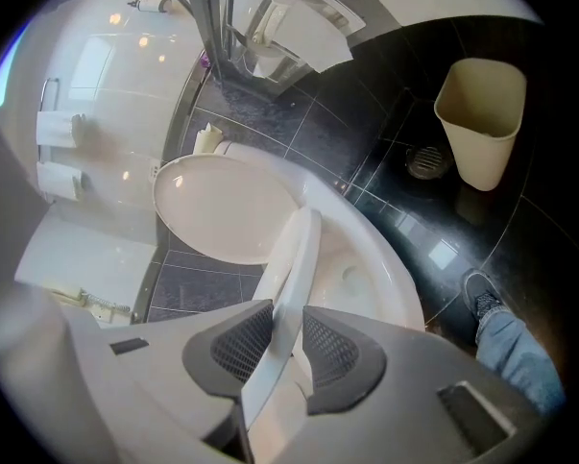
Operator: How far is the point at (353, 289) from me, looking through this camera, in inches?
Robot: 17.8 inches
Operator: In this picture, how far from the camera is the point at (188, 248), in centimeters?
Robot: 69.4 centimeters
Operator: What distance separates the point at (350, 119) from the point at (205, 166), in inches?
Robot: 26.1 inches
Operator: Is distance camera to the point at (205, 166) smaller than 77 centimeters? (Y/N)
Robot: Y
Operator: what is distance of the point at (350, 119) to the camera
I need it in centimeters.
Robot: 55.1 centimeters
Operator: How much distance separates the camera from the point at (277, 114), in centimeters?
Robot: 47.1 centimeters
